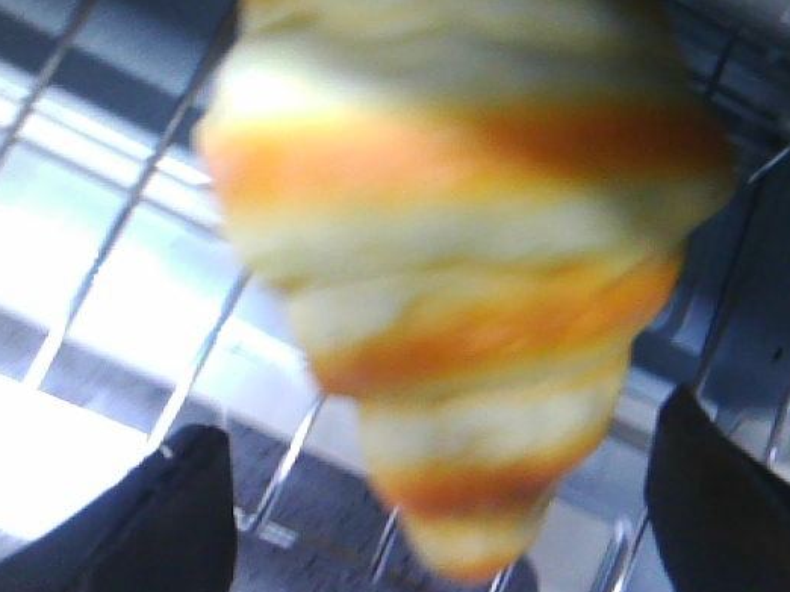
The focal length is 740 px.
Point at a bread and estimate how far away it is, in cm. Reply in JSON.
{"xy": [465, 259], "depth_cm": 9.7}
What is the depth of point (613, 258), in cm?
9.9
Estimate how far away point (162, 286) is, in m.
0.169
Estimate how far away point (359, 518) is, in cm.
20.5
